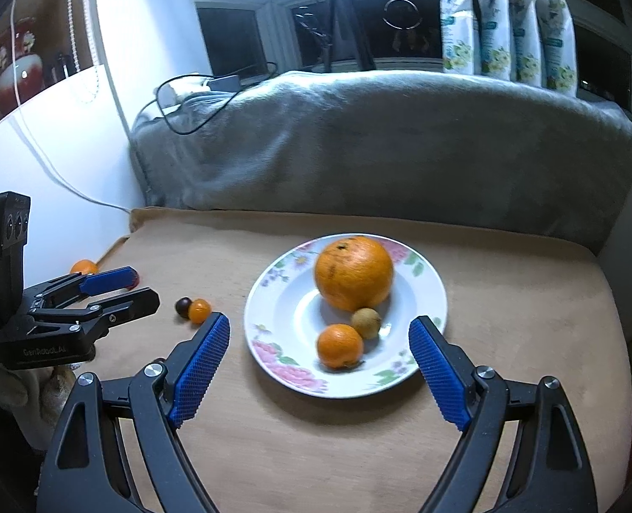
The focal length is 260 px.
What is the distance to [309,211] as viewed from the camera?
1.130 ft

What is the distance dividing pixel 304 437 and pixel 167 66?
739mm

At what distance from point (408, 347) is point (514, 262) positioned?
0.555ft

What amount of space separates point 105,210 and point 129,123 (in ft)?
0.632

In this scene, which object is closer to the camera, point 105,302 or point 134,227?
point 105,302

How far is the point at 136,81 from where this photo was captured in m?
0.375

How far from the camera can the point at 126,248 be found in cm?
42.9

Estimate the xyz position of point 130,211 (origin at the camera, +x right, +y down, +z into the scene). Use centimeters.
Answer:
(-40.3, -9.4, 46.0)

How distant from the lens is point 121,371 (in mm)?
225

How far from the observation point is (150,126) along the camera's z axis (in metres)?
0.385

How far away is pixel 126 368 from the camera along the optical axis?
0.750 feet

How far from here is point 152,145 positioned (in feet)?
1.295

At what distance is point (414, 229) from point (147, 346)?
35.1 cm

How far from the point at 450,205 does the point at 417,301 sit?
0.130 meters

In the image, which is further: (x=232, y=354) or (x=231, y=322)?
(x=231, y=322)

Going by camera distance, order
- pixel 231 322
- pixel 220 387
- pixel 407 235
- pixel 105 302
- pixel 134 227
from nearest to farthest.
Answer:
pixel 105 302 → pixel 220 387 → pixel 231 322 → pixel 407 235 → pixel 134 227

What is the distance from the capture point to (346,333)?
193 mm

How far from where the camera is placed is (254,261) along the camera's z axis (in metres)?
0.330

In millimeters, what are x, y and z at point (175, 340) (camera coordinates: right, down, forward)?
(-159, 96, 256)

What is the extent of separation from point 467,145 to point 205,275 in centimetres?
35.1

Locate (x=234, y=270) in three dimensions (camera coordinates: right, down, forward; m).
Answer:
(-0.105, 0.018, 0.325)

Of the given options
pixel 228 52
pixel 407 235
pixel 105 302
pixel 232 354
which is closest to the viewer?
pixel 105 302

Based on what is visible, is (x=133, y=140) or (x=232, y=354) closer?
(x=232, y=354)
